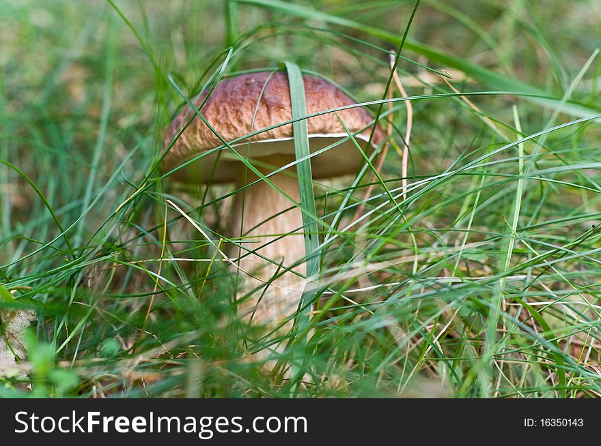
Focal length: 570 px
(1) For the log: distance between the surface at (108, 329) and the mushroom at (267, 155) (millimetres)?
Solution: ~101 millimetres
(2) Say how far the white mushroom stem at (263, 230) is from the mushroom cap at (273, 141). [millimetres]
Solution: ~52 millimetres
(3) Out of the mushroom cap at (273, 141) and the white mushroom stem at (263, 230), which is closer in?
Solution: the mushroom cap
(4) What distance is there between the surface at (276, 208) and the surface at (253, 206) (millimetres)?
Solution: ~11 millimetres
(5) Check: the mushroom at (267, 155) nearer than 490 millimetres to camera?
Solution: yep
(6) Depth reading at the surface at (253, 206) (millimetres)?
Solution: ~271 millimetres
